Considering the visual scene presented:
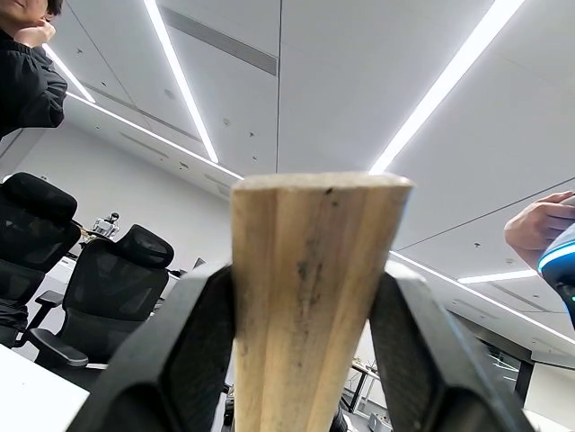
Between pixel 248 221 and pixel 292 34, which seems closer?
pixel 248 221

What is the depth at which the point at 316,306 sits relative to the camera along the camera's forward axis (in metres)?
0.077

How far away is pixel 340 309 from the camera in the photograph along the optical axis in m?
0.078

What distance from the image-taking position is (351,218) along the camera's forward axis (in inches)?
2.66

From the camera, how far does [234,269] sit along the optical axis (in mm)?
79

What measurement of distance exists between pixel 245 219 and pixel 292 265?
1.7 centimetres

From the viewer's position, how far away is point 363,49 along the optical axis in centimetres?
165.0

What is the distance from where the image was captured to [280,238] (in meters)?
0.069

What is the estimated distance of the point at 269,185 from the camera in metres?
0.066

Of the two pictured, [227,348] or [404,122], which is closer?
[227,348]

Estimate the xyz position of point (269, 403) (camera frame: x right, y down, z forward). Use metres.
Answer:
(-0.009, 0.058, 0.094)

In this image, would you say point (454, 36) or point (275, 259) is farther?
point (454, 36)

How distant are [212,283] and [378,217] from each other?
47 millimetres

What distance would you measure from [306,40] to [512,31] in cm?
111.4

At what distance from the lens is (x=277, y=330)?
81 millimetres

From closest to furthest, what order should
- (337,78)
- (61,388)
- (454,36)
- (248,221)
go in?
(248,221) < (61,388) < (454,36) < (337,78)

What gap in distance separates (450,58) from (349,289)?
191.8 centimetres

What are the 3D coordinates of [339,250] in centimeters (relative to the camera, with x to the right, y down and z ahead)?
(1.1, 0.4, 7.0)

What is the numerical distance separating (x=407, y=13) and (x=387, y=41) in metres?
0.173

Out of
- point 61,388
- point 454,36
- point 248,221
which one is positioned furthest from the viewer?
point 454,36

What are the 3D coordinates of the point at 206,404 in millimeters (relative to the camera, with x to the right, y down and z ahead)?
(-22, 42, 68)

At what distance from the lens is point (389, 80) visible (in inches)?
69.20

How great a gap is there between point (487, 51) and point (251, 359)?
1917mm
